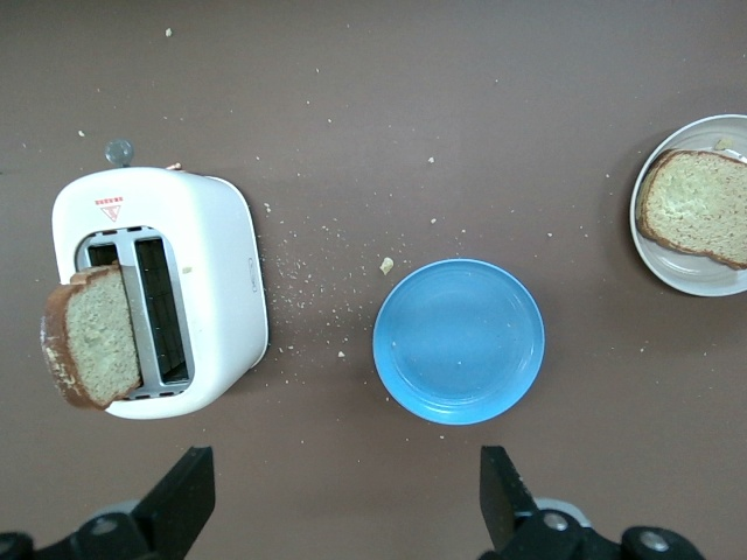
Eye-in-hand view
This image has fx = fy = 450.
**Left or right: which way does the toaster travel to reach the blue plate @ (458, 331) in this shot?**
Right

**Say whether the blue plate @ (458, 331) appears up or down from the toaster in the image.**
Down

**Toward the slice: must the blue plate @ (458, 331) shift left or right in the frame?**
Left

